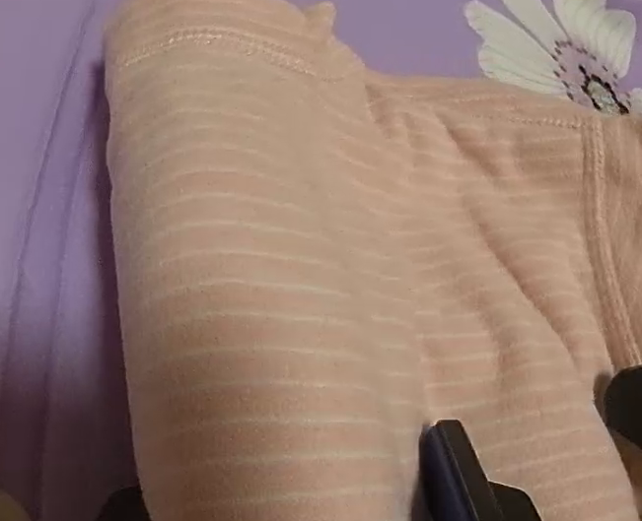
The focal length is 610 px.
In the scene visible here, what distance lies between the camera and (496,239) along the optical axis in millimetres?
155

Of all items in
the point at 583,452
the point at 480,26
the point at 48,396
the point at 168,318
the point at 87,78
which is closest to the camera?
the point at 168,318

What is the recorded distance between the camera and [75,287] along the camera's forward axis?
124 mm

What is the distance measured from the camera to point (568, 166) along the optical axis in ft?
0.539

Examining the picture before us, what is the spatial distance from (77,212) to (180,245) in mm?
53

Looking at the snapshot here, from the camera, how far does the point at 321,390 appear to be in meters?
0.090

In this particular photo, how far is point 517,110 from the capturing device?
0.172 meters

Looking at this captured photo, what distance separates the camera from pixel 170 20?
0.406 ft

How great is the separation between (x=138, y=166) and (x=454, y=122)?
0.322 feet

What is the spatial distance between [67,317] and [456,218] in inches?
3.80

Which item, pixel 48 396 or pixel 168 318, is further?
pixel 48 396

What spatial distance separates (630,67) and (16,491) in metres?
0.484

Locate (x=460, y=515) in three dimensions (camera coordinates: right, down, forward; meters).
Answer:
(0.021, 0.039, 0.085)

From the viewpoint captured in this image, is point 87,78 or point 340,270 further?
point 87,78

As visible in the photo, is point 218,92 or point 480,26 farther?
point 480,26

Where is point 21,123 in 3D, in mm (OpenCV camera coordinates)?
(-74, -35, 136)

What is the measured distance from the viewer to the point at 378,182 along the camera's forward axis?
0.470 ft

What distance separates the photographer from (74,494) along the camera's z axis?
10.3cm

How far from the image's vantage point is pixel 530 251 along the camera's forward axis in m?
0.155

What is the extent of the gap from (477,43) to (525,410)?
0.708ft

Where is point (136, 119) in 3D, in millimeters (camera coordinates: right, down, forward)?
(-36, -27, 112)

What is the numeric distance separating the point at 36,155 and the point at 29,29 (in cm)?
4.7

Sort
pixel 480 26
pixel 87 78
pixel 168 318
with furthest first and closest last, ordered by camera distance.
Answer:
pixel 480 26
pixel 87 78
pixel 168 318
